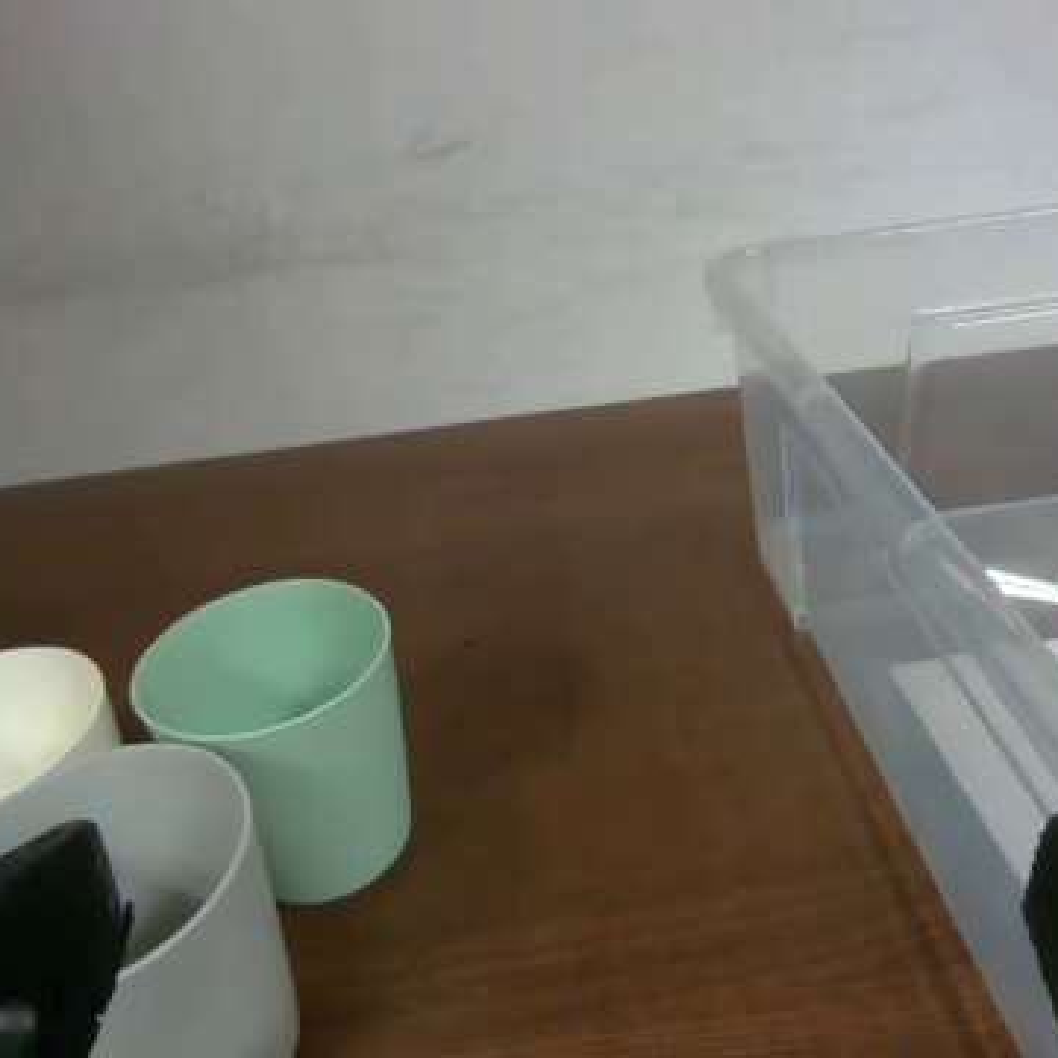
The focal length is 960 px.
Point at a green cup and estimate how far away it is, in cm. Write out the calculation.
Location: (265, 686)
Edges: (215, 603), (401, 846)
Size in the image = sqrt((401 - 215)^2 + (846 - 603)^2) = 306 px
Physical size ≈ 9.9 cm
Distance = focal length * physical size / size in the image = 960 * 9.9 / 306 = 31.1 cm
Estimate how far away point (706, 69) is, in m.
0.543
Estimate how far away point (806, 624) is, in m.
0.392
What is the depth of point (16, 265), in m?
0.562
